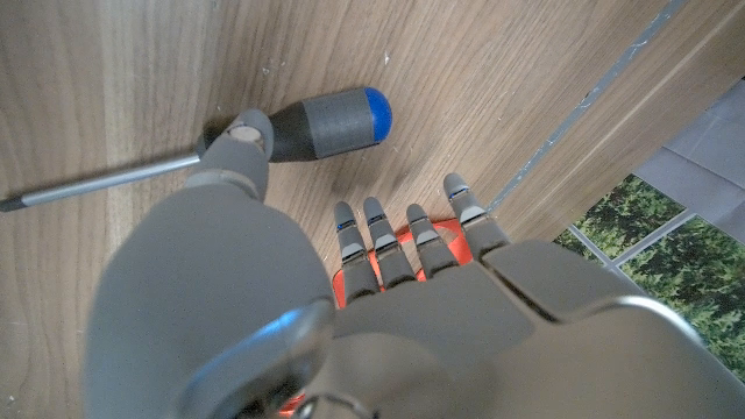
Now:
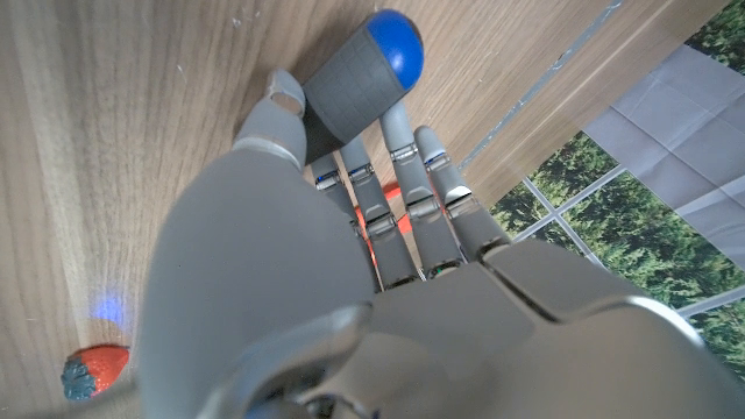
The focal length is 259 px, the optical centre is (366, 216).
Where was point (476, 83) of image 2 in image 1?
[495, 121]
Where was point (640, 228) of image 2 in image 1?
[730, 285]
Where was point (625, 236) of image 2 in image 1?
[710, 295]
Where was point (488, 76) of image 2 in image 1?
[507, 114]
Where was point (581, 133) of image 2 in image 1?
[632, 176]
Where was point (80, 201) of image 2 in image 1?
[133, 221]
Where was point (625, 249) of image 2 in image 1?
[714, 311]
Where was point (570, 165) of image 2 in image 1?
[624, 211]
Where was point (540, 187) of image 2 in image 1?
[590, 236]
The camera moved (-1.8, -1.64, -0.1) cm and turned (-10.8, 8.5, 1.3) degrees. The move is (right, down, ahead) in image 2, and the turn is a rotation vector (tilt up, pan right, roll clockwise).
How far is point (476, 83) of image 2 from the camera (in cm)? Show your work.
In image 1: (495, 121)
Lens distortion: small, but non-square pixels can throw off triangulation
Depth by eye: about 23.3 cm
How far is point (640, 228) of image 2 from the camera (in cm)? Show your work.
In image 1: (730, 285)
Lens distortion: small
Without the rotation = (730, 285) rotated by (10.8, -8.5, -1.3) degrees = (629, 221)
Disparity in x = 629 - 640 = -11 px
Pixels from centre = 629 - 366 = 263 px
Depth = (focal length * move right - pixels from centre * move ahead) / disparity = (259 * (-1.8) - 263 * (-0.1)) / (-11) = (-466.2 - (-26.3)) / (-11) = -439.9 / (-11) = 40.0 cm
